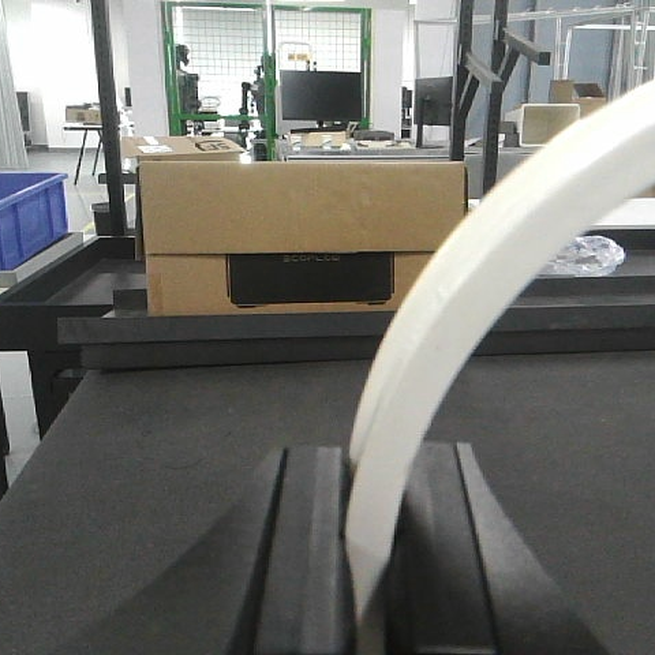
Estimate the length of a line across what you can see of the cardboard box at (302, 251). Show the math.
Physical size ≈ 21.2 cm
Edge pixels: (302, 161), (302, 311)
Size in pixels = 311 - 161 = 150 px
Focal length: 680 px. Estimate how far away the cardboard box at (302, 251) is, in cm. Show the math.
Distance from the camera = focal length · physical size / size in pixels = 680 · 21.2 / 150 = 96.1 cm
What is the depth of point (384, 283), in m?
0.989
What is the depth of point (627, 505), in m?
0.663
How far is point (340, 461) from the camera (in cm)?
9.6
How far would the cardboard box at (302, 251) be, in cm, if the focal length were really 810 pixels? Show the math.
Distance from the camera = focal length · physical size / size in pixels = 810 · 21.2 / 150 = 114.5 cm
